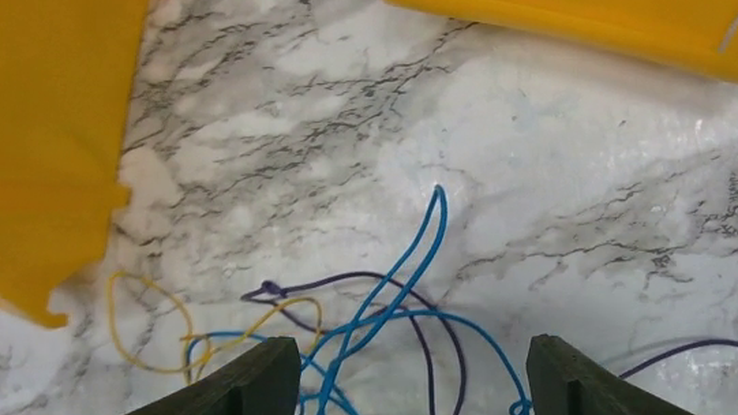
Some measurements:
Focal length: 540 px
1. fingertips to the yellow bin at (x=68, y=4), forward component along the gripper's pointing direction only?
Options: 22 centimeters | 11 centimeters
11 centimeters
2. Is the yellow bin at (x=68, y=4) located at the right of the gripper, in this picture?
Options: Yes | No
No
